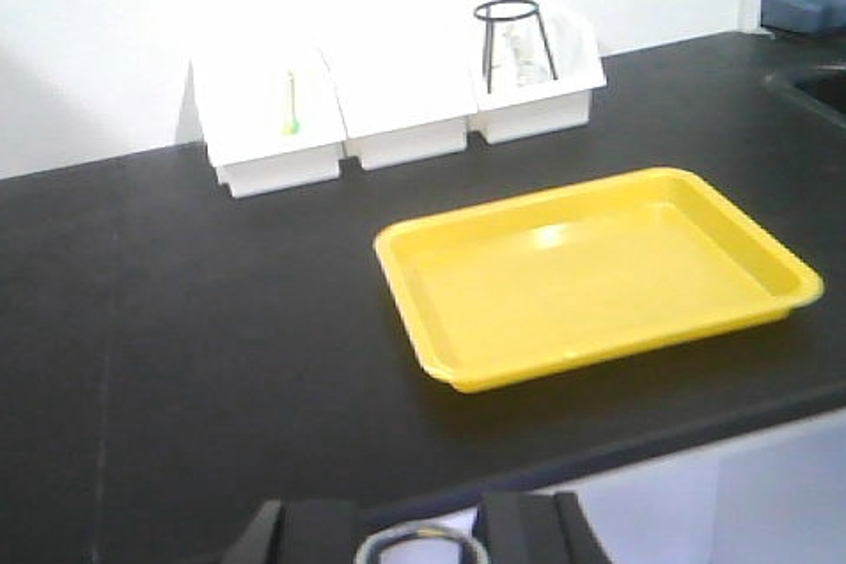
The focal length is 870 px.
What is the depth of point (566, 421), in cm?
64.6
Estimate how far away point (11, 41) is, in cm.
105.8
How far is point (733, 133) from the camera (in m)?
1.002
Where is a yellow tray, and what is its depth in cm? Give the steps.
Position in the image: (547, 282)
Endpoints: (402, 315), (761, 229)
Span in pixels = sqrt((761 - 402)^2 + (315 - 229)^2) = 369 px
Real span ≈ 32.7 cm
Distance = focal length * real span / span in pixels = 870 * 32.7 / 369 = 77.1 cm
